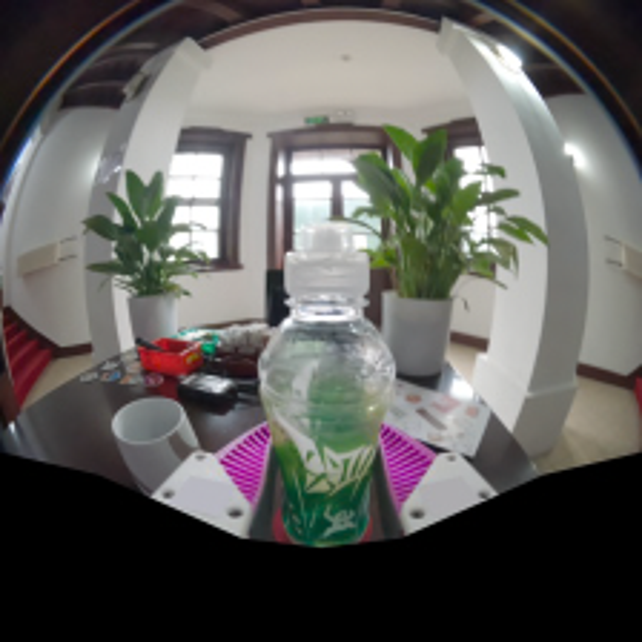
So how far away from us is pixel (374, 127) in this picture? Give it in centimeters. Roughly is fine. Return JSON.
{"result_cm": 241}
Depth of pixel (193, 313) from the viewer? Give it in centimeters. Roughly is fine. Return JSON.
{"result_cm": 282}
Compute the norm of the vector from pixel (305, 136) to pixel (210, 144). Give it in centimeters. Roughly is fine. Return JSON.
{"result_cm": 127}
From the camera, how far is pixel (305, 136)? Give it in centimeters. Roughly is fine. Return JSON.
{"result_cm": 259}
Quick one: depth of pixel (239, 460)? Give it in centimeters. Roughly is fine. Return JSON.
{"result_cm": 9}
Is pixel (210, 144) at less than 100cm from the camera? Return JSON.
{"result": false}
